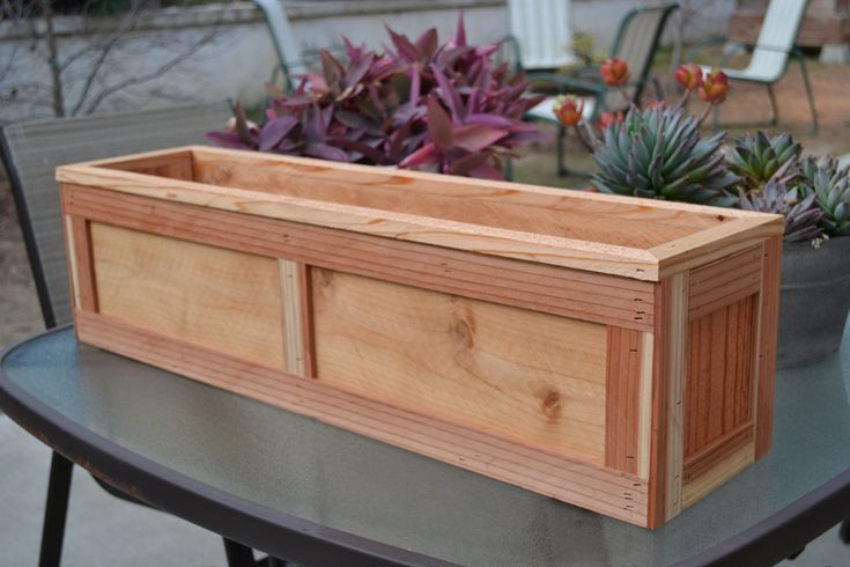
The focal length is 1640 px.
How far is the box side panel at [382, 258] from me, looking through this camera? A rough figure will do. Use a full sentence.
In this image, the depth of the box side panel at [382, 258] is roughly 6 feet.
